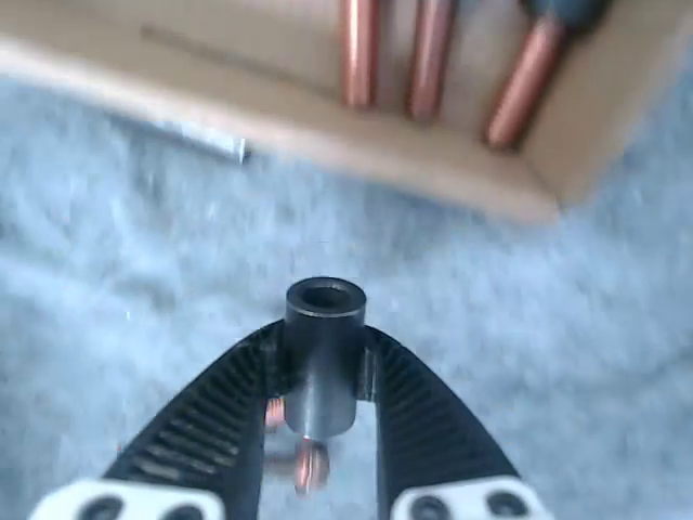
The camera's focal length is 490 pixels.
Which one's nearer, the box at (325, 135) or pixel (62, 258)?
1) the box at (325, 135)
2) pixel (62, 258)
1) the box at (325, 135)
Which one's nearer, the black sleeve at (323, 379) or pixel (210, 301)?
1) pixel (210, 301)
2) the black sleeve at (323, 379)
2) the black sleeve at (323, 379)
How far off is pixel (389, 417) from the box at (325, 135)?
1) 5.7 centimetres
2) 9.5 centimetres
1) 5.7 centimetres
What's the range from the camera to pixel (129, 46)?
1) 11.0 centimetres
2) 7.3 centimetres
1) 11.0 centimetres
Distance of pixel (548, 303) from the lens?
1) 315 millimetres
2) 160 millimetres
2) 160 millimetres
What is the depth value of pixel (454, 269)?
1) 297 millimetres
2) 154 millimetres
2) 154 millimetres
